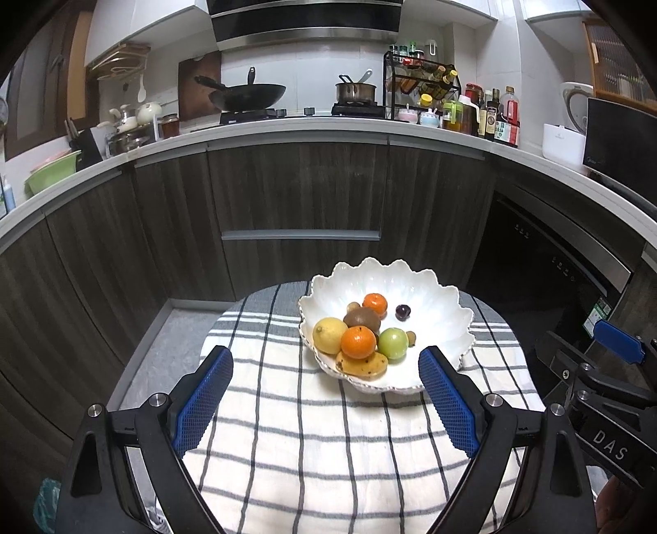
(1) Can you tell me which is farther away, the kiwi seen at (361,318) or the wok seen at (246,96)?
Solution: The wok
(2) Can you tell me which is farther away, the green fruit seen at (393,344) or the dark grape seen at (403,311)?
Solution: The dark grape
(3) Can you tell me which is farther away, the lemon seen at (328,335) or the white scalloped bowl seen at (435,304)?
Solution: The white scalloped bowl
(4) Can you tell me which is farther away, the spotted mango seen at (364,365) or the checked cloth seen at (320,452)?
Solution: The spotted mango
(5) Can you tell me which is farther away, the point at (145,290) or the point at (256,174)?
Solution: The point at (145,290)
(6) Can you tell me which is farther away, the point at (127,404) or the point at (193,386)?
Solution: The point at (127,404)
